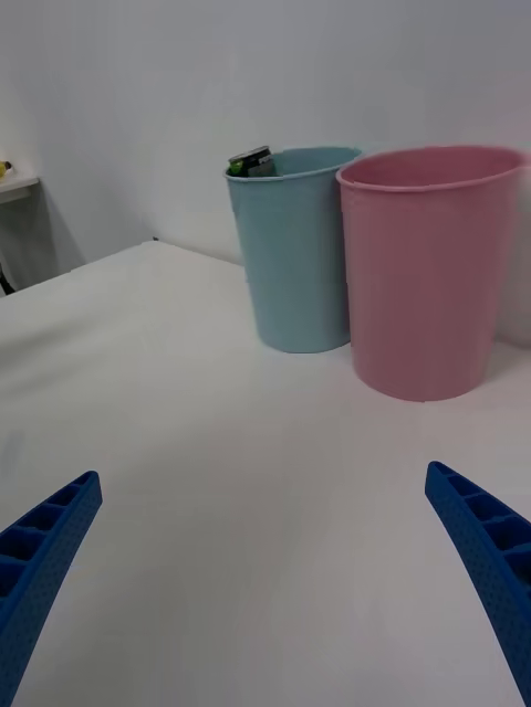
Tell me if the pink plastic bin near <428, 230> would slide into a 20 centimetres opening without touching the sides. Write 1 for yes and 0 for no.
1
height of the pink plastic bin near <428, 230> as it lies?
In this pose, the height of the pink plastic bin near <428, 230> is 22.2 centimetres.
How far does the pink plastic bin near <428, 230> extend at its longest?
The physical length of the pink plastic bin near <428, 230> comes to roughly 26.4 centimetres.
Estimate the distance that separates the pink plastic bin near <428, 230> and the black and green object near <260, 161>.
The distance separating the pink plastic bin near <428, 230> and the black and green object near <260, 161> is roughly 24.3 centimetres.
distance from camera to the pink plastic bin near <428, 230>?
Along the camera's viewing axis, the pink plastic bin near <428, 230> is 35.4 centimetres out.
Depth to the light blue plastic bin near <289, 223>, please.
The light blue plastic bin near <289, 223> appears at a camera distance of 46.7 centimetres.
